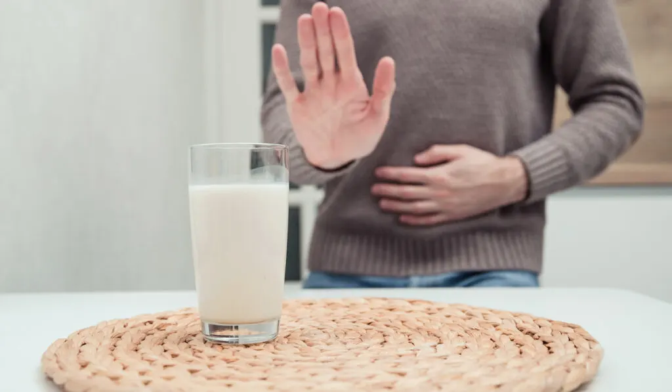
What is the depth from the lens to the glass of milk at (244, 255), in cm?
49.2
